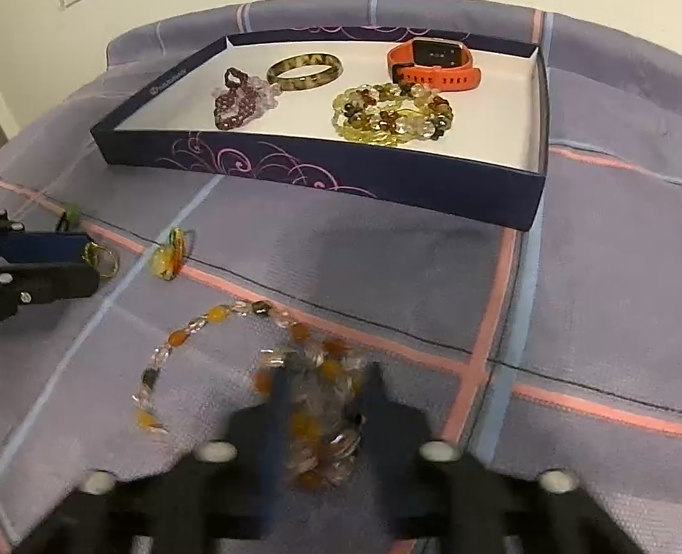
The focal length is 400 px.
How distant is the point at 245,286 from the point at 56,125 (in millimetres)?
390

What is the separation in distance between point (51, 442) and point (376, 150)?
0.629 ft

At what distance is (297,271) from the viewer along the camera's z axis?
166mm

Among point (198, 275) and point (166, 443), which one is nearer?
point (166, 443)

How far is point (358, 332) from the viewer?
14.4 cm

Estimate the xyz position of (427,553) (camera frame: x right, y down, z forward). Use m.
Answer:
(0.026, 0.080, 0.091)

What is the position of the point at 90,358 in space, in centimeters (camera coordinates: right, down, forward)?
(-11.3, 3.7, 14.9)

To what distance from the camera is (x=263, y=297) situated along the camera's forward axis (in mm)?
160

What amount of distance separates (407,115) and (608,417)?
18.1 centimetres

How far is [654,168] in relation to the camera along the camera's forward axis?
179 mm

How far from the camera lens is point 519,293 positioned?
0.144m

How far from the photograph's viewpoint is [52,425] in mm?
129

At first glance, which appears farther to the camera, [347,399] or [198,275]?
[198,275]

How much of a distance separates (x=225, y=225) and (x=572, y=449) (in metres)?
0.180

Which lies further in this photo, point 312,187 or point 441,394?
point 312,187

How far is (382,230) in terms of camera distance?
175mm

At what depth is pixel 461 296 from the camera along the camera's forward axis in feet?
0.485

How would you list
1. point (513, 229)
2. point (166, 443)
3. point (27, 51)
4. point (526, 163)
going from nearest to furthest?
point (166, 443) → point (513, 229) → point (526, 163) → point (27, 51)

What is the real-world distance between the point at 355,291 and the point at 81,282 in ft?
0.433

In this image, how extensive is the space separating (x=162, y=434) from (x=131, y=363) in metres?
0.038

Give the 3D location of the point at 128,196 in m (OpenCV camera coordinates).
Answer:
(-0.137, -0.052, 0.224)

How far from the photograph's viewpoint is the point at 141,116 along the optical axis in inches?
10.89

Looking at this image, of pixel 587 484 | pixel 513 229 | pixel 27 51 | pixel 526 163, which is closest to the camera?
pixel 587 484
